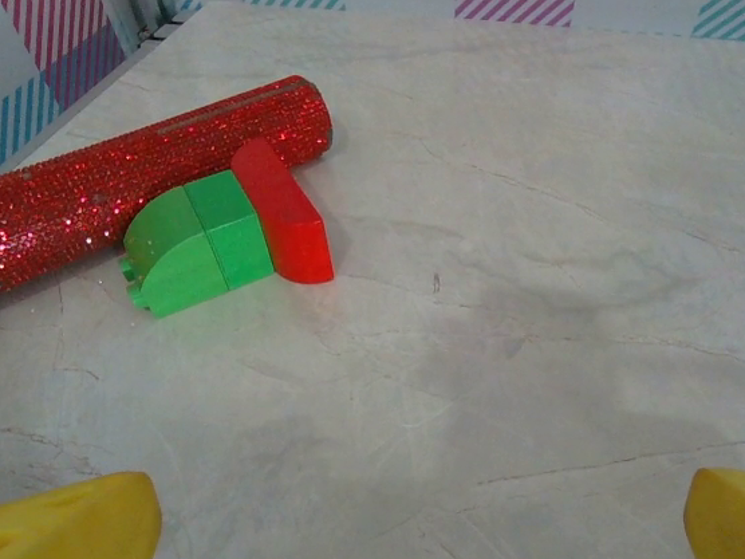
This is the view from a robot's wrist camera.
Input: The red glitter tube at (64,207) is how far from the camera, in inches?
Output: Around 7.5in.
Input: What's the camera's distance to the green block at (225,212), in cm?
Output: Maybe 19.1cm.
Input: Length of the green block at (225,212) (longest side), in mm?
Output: Around 43mm, longest side.
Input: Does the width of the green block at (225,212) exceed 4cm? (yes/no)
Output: no
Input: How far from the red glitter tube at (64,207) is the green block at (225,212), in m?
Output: 0.060m or so.
